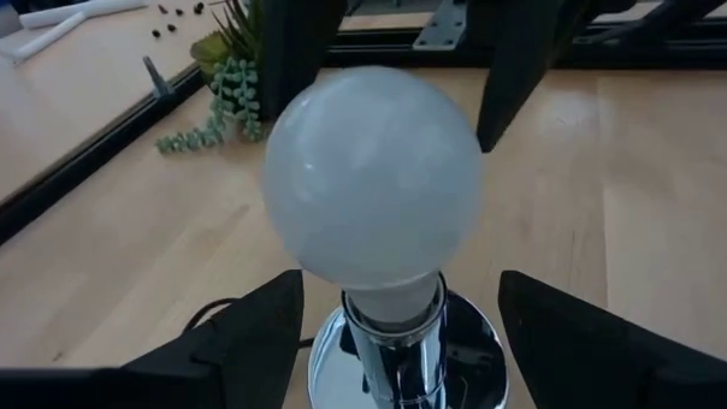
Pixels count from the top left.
Prompt: State the distance between the gripper fingertips and the white lightbulb at [373, 181]. Give it in cm. Tell me briefly.
Response: Something like 4cm.

Prompt: Determine the vertical component, in the gripper camera image, of the chrome socket at [390, 354]'s offset from the gripper's pointing line. Give it in cm. Tell me briefly.
Response: Moving 4cm down aligns it.

Prompt: how far do the fingers have to go forward to get to the chrome socket at [390, 354]
Give it in cm. Tell me briefly.
Response: About 3cm.

